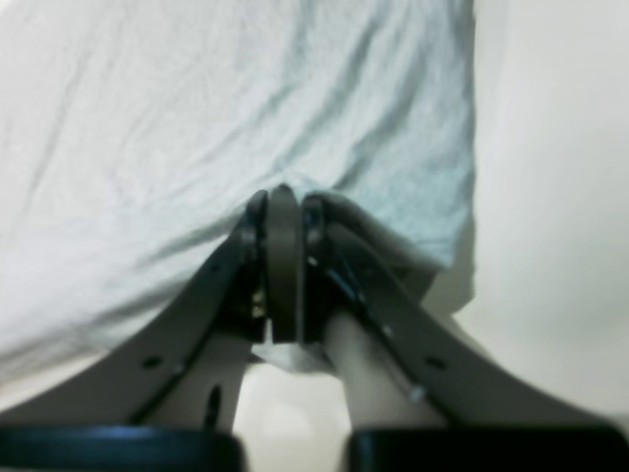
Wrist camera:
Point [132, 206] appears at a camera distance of 28.5 centimeters.
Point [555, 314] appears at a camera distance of 16.6 centimeters.
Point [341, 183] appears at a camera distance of 21.6 centimeters.
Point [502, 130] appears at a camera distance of 18.5 centimeters.
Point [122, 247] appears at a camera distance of 27.6 centimeters.
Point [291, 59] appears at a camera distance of 24.4 centimeters.
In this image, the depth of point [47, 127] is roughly 34.3 centimeters.
